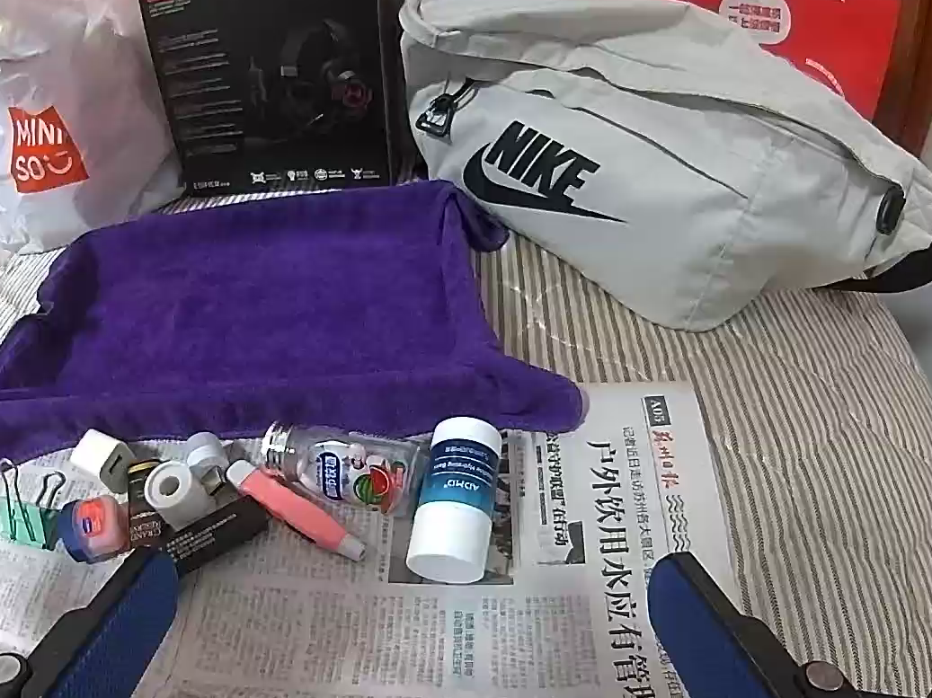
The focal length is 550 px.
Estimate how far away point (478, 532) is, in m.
0.237
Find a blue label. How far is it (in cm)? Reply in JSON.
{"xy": [465, 466], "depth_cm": 25.2}
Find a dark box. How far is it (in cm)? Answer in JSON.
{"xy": [275, 53], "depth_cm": 38.7}
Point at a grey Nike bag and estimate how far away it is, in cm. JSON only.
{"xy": [629, 134], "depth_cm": 29.9}
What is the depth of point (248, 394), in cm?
28.6
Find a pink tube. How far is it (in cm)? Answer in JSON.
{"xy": [245, 479], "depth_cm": 27.9}
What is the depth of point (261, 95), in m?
0.418
